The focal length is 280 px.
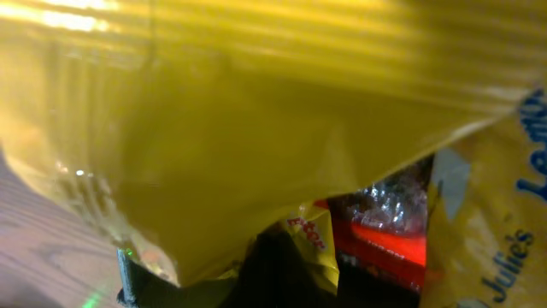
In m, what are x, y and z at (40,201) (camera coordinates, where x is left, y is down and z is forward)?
(0.177, 0.038, 0.211)

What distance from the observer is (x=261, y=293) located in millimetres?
62

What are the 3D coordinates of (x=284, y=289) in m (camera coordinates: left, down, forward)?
(-0.003, 0.031, 0.062)

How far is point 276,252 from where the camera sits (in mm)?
78

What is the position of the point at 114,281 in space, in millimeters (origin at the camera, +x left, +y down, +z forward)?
(137, 113, 242)

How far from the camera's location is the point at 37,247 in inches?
9.74

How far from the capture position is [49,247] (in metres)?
0.242

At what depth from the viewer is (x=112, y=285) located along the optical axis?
24.6 centimetres

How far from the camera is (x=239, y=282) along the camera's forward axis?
64mm

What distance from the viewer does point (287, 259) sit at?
0.074 metres

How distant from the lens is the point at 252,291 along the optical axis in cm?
6.1

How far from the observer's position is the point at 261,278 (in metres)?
0.066
